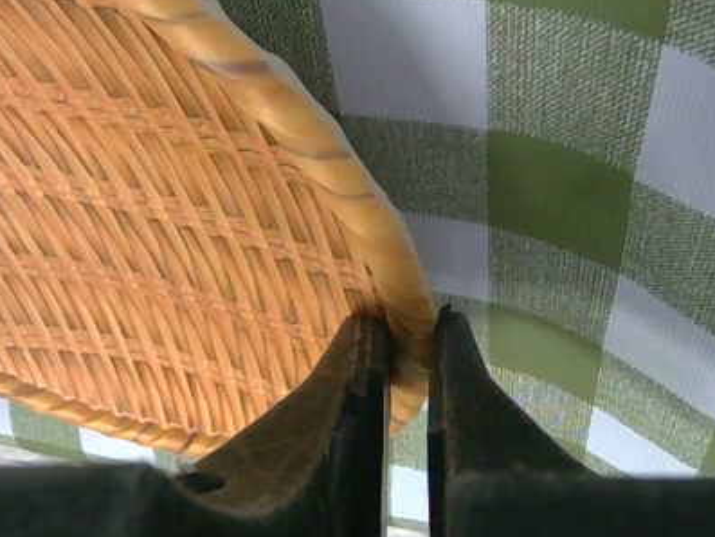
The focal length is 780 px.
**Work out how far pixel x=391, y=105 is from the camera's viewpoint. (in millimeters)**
It's roughly 126 millimeters from the lens.

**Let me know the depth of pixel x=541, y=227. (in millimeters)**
It's roughly 135 millimeters from the lens.

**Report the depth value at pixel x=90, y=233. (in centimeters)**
17.1 centimeters, roughly.

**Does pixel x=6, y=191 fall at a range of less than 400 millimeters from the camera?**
Yep.

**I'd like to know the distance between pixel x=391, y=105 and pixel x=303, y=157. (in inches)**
That's roughly 0.9 inches.

